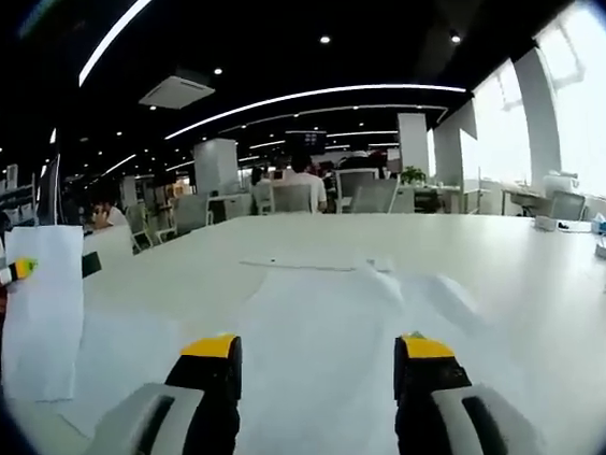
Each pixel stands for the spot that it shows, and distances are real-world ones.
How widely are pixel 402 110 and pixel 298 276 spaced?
5.964 m

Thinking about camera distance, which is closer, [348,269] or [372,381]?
[372,381]

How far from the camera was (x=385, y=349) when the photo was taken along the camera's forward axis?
0.185 m

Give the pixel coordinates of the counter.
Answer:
[532,287]

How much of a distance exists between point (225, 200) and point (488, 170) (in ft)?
15.183

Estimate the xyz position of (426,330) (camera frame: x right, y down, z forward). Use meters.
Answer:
(0.130, 0.109, 0.197)

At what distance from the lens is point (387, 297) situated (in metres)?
0.280

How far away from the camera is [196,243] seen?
69.3 cm

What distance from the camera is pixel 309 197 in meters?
2.211

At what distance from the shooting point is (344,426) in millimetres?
109

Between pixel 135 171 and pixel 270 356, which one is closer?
pixel 270 356

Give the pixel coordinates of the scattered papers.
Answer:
(338, 353)

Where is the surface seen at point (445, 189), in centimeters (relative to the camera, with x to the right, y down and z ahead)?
(197.4, -55.1, 268.5)

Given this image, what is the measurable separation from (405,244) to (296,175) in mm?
1862

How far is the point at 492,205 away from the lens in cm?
254.2

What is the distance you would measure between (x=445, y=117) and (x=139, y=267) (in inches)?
266.95

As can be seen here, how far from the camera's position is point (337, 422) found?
0.373 feet

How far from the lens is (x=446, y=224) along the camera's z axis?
2.147ft

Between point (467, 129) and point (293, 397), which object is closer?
point (293, 397)

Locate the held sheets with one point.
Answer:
(43, 304)
